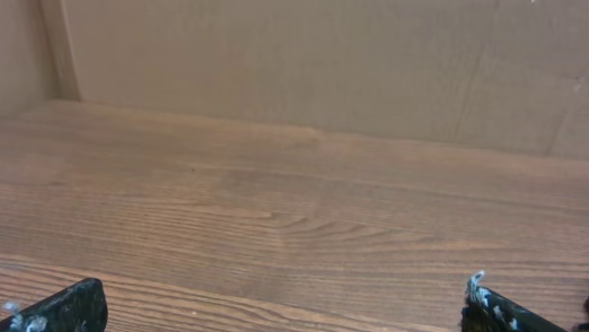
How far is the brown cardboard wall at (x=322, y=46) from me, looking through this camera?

Approximately 56.9 centimetres

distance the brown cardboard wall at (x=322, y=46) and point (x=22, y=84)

Approximately 52.3 centimetres

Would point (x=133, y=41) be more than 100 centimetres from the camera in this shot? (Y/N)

N

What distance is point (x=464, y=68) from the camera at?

Approximately 55.1 centimetres

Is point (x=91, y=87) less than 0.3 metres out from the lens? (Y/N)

N

